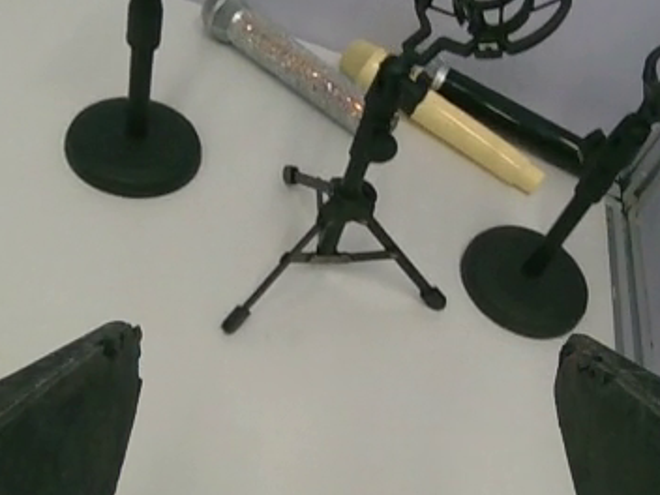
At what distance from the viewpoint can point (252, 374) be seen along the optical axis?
0.511m

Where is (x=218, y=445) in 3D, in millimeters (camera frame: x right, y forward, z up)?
(-71, 473, -127)

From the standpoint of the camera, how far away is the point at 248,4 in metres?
0.730

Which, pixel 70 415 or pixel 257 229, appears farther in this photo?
pixel 257 229

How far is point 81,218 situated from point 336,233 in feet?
0.634

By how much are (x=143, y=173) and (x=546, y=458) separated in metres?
0.377

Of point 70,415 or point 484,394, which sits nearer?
point 70,415

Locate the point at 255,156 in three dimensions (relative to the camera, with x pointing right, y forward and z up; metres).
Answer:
(-0.065, 0.652, 0.080)

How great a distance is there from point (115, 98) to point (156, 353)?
0.247 metres

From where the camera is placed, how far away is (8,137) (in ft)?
1.951

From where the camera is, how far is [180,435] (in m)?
0.470

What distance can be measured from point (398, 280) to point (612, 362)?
0.484 meters

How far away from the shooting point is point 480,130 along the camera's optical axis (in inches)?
27.93

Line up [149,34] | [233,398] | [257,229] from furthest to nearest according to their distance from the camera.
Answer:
[257,229], [149,34], [233,398]

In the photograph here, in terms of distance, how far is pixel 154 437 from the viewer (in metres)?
0.465

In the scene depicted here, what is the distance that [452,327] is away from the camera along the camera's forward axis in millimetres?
583

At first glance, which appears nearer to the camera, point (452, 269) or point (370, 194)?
point (370, 194)

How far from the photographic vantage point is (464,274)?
24.26 inches

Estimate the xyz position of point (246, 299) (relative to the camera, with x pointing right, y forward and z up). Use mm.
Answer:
(-62, 551, -39)

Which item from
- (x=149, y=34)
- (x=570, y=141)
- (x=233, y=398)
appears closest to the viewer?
(x=233, y=398)

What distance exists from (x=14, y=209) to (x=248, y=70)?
0.276 meters

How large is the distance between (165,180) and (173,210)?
0.026m

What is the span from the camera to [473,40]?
442 mm
